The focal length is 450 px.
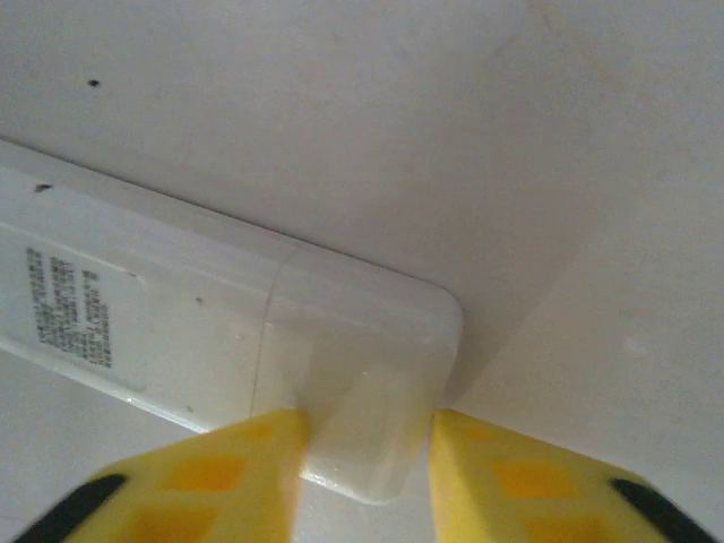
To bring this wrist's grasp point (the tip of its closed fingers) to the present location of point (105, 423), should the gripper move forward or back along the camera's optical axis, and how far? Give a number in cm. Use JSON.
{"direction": "forward", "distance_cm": 4.6}

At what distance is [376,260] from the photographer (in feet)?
0.297

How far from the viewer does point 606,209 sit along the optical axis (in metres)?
0.074

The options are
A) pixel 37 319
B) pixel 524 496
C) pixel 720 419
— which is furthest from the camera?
pixel 37 319

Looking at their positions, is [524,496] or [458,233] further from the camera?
[458,233]

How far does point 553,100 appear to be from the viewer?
71mm

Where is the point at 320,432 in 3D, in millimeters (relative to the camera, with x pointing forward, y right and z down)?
(90, -8, 33)

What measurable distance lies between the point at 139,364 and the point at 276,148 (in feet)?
0.183

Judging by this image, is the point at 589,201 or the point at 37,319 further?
the point at 37,319

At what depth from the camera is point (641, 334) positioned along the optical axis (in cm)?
8.0

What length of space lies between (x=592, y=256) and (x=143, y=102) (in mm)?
94

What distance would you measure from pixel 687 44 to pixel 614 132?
0.014 metres

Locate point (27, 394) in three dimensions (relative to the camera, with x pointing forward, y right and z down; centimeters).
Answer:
(14.7, -11.1, 4.1)

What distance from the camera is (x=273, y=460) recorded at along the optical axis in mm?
70

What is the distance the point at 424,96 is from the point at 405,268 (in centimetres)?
3.2

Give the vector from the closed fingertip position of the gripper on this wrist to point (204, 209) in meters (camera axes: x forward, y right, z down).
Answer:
(0.001, -0.035, -0.047)

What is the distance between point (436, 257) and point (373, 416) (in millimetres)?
33

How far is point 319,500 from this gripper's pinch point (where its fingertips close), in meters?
0.043

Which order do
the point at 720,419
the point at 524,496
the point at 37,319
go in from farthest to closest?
the point at 37,319
the point at 720,419
the point at 524,496

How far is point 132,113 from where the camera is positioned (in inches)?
3.75

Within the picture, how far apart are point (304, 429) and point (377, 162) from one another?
0.180 ft

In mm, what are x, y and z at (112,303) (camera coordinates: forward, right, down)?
(92, -52, 7)

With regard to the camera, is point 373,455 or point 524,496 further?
point 373,455

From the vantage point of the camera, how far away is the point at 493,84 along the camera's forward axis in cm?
7.2

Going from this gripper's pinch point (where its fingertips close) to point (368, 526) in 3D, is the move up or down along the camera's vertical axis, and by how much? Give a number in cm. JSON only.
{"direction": "down", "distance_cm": 3.6}

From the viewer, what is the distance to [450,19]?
0.071 meters

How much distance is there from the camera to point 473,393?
9.5 cm
